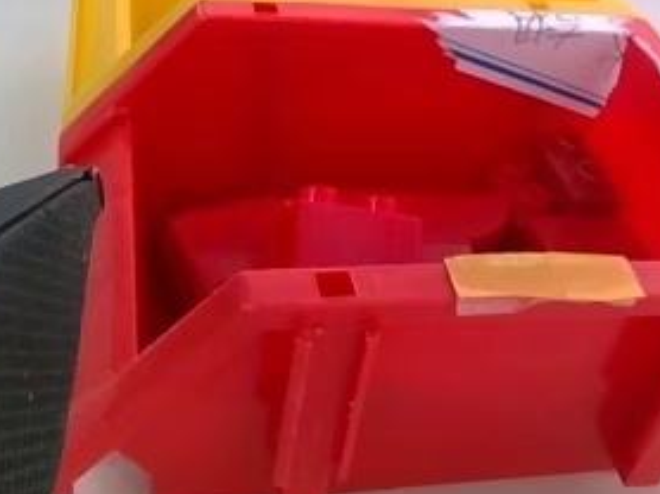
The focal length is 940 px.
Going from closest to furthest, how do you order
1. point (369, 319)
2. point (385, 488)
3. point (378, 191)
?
1. point (369, 319)
2. point (385, 488)
3. point (378, 191)

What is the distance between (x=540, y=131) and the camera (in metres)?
0.299

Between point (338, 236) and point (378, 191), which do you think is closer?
point (338, 236)

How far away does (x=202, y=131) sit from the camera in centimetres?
26.9

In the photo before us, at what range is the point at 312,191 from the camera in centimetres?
22.4

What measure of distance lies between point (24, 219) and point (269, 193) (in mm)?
208

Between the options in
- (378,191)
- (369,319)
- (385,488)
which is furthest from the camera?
(378,191)

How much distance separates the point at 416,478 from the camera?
240mm

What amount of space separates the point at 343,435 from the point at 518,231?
0.326ft

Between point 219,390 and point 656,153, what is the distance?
5.92 inches

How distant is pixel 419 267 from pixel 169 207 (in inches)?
4.49

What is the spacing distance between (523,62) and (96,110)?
126mm

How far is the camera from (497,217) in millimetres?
278

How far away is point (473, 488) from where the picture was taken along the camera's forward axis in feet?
0.805

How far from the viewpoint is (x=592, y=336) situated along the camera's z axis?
210 mm

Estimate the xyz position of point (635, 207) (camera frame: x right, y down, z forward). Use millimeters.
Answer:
(91, -12, 281)

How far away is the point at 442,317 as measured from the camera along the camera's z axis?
188 mm

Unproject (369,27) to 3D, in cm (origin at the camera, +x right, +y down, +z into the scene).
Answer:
(1.1, -6.2, 25.9)

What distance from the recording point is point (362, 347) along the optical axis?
19.0cm

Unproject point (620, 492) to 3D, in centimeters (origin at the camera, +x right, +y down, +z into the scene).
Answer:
(7.5, 6.3, 24.9)

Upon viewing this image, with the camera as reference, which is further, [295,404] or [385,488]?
[385,488]

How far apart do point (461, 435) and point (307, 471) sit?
39 mm
